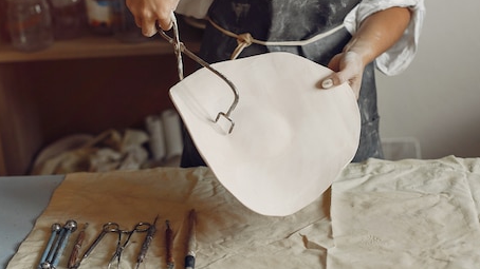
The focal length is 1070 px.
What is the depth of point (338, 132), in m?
2.188
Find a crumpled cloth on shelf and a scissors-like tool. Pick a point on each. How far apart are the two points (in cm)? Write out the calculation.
Crumpled cloth on shelf: pixel (94, 153), depth ≈ 327.3 cm
Scissors-like tool: pixel (204, 63), depth ≈ 208.8 cm
Difference in the image plane ≈ 42.3 cm
Depth difference = 327.3 − 208.8 = 118.5 cm
Total distance = √(difference in the image plane² + depth difference²) = √(42.3² + 118.5²) = 125.8 cm
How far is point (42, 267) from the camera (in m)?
2.070
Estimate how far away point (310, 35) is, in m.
2.455
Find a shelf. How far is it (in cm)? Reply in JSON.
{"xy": [90, 49], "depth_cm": 300.9}
